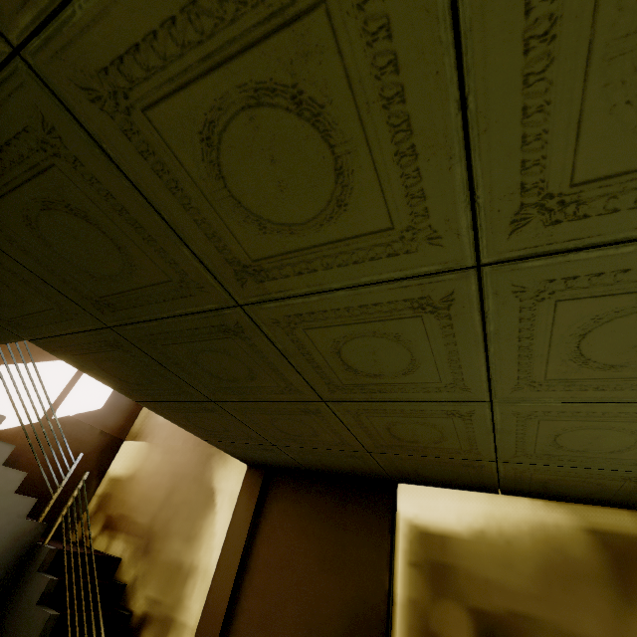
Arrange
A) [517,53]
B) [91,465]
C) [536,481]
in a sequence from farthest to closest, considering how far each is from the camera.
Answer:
[91,465] → [536,481] → [517,53]

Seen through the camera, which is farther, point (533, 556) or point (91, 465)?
point (91, 465)

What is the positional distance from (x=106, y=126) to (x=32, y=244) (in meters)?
0.87

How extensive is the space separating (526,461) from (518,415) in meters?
0.78

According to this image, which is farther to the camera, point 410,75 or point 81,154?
point 81,154

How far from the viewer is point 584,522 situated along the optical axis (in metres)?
2.70

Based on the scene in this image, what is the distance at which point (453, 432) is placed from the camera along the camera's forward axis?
2129 mm

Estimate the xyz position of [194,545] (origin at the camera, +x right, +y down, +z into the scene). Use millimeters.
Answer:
(-1543, 2833, 3967)

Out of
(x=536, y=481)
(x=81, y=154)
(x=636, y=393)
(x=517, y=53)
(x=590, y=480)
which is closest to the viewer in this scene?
(x=517, y=53)

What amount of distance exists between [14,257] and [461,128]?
1.98 metres

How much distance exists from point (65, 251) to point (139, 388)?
5.26 feet

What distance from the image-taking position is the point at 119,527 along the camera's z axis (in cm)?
460

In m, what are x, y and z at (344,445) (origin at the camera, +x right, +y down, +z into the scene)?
(0.23, 1.12, 2.80)

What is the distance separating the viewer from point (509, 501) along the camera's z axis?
2990 mm

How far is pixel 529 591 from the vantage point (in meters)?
2.58

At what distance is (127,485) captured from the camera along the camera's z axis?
16.5 ft

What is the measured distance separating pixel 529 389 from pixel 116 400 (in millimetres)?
6304

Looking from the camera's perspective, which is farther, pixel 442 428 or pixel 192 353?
pixel 442 428

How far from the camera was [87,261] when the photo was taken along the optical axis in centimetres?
145

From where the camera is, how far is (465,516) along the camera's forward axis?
10.0 feet

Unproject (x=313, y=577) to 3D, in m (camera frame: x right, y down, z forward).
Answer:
(-0.06, 2.64, 3.25)

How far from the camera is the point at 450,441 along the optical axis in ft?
7.41

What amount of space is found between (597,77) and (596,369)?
1.16 metres
